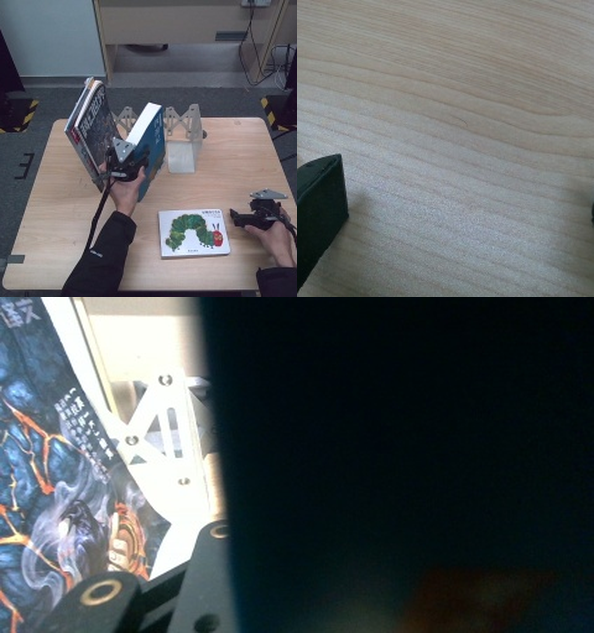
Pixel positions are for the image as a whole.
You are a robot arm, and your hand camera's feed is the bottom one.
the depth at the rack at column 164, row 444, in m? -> approximately 0.257 m
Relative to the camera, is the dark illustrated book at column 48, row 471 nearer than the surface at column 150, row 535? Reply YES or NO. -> YES
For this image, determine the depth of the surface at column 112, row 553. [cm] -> approximately 20.9 cm
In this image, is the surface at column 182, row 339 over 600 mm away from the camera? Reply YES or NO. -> YES
